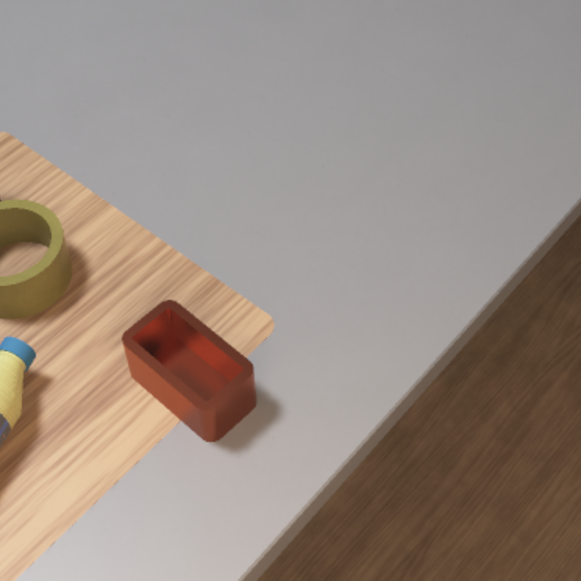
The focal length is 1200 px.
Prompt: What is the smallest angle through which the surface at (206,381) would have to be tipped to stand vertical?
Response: approx. 90°

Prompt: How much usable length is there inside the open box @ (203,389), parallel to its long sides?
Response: approx. 0.09 metres

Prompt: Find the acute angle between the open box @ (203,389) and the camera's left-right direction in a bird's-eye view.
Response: approx. 44°

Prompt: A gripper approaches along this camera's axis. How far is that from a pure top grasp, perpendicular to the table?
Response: approx. 36°

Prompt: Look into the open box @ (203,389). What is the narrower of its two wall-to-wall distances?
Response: approx. 0.04 metres

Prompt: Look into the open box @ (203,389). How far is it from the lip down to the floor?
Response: approx. 0.04 metres

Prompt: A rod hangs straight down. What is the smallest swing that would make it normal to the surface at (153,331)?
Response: approx. 89°

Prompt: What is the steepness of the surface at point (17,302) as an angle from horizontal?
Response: approx. 90°

